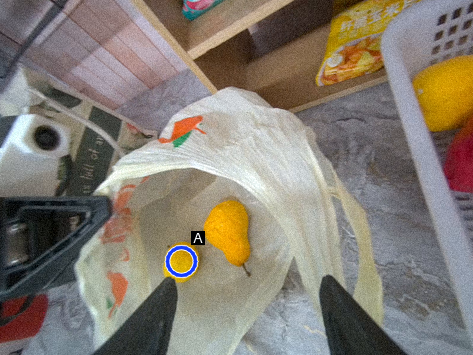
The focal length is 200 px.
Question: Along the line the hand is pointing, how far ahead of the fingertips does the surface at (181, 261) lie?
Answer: 15.5 cm.

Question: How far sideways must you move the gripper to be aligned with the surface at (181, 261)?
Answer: Left 9.8 cm.

